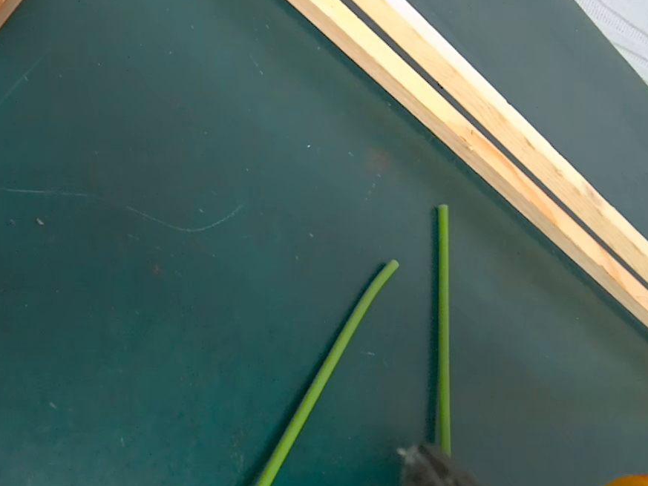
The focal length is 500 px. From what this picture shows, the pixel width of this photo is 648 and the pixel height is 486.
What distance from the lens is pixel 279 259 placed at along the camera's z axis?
0.239m

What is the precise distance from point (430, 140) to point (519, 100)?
0.375 ft

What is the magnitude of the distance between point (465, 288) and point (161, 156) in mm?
195

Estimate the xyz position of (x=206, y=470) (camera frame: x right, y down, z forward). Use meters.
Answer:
(-0.046, 0.082, 0.197)

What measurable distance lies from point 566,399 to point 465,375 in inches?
3.52

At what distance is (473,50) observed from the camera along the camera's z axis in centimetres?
38.9

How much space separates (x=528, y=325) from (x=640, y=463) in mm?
119

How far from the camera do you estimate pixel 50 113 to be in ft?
0.566

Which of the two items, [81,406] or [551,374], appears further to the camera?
[551,374]

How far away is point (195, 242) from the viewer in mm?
210

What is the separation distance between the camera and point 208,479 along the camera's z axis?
0.197 m

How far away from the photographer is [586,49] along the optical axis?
0.506 m

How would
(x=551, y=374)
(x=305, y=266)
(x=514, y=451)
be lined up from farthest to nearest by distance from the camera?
(x=551, y=374) > (x=514, y=451) > (x=305, y=266)

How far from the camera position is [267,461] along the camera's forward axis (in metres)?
0.217

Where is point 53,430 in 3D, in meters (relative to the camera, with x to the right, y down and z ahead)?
(-0.092, 0.062, 0.159)

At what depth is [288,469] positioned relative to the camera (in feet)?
0.734

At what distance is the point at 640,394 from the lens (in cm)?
42.8

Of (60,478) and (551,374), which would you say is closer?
(60,478)

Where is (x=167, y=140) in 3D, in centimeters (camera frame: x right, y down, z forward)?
(-6.8, -4.2, 20.8)

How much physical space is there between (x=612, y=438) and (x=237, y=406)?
0.276 m

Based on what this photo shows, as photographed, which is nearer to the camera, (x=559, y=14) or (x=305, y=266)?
(x=305, y=266)

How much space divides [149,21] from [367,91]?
0.449 ft

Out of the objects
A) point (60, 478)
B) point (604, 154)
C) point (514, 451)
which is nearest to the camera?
point (60, 478)
